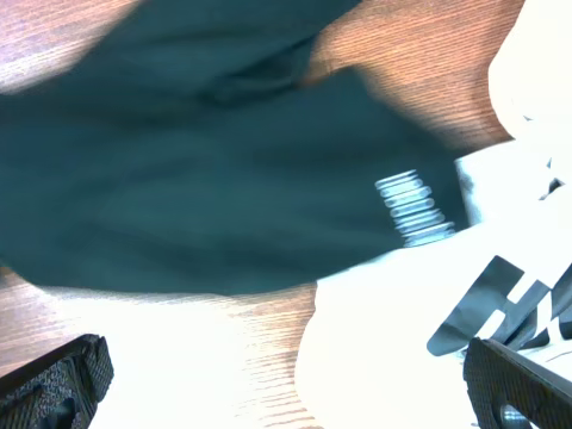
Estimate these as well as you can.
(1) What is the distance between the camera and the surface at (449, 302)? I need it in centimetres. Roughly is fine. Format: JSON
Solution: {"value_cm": 27}
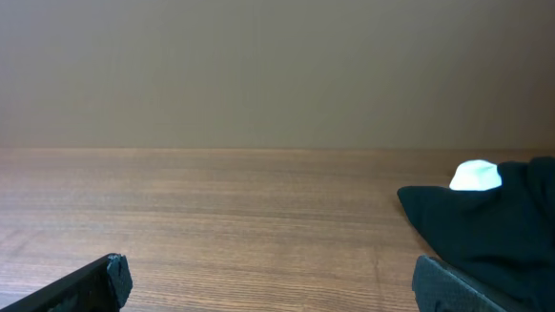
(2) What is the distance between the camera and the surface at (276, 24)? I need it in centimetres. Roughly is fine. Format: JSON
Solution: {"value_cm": 53}
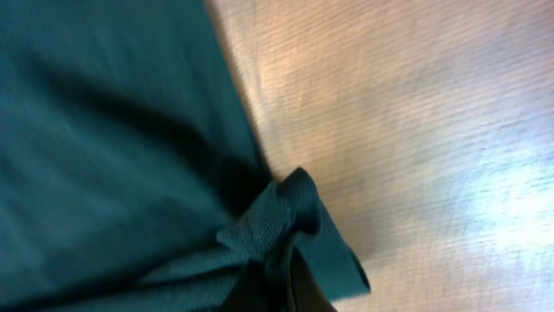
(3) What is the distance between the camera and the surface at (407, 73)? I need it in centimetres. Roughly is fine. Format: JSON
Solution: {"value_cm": 11}
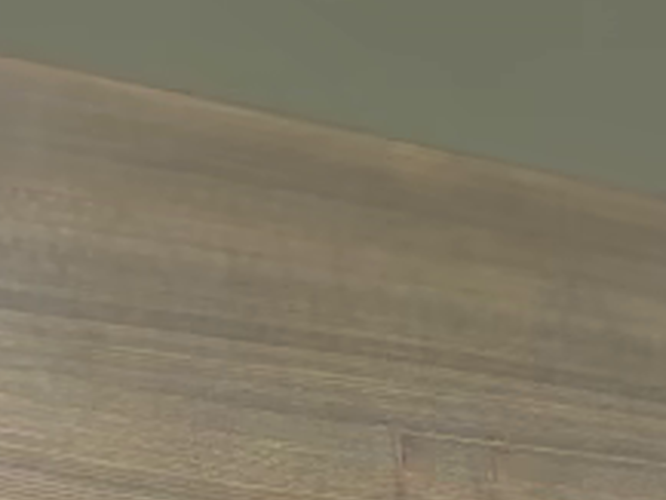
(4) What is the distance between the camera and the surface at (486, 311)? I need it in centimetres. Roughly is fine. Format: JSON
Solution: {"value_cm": 48}
